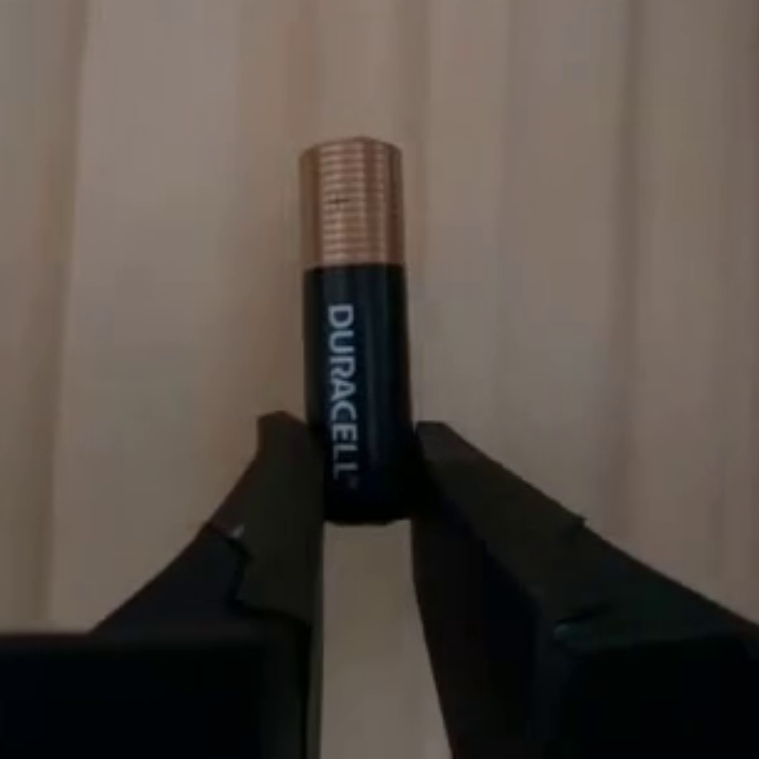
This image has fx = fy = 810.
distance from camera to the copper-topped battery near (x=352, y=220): 10 centimeters
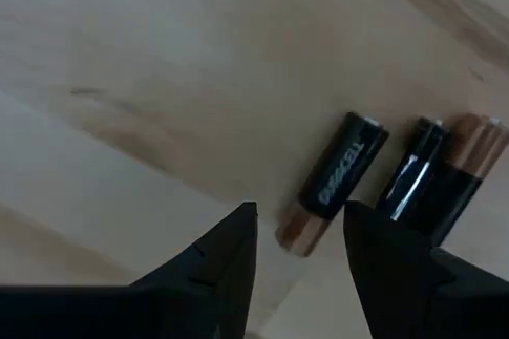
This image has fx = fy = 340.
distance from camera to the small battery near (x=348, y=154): 10 centimeters
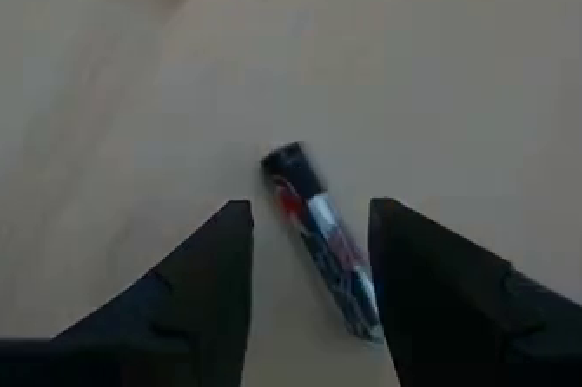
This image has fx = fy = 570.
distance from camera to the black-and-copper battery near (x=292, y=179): 12 centimeters
